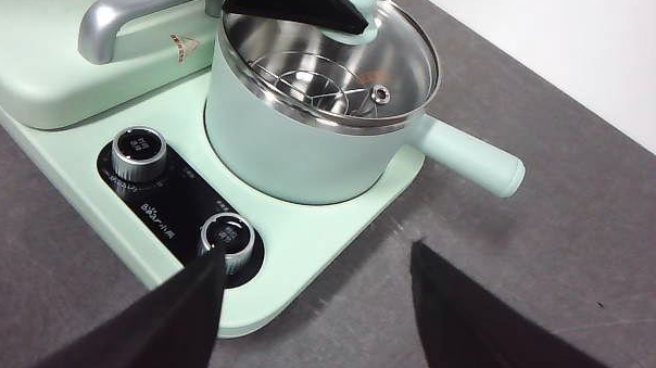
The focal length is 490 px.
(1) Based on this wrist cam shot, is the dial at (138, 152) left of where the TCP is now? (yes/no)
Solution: Yes
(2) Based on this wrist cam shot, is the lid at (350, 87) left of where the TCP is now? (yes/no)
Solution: No
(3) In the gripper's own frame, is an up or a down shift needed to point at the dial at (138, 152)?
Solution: Down
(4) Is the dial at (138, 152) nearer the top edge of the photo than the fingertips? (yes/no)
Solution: Yes
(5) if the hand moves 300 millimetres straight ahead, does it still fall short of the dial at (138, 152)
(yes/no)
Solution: No
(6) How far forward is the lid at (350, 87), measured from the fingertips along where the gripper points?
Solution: 0.234 metres
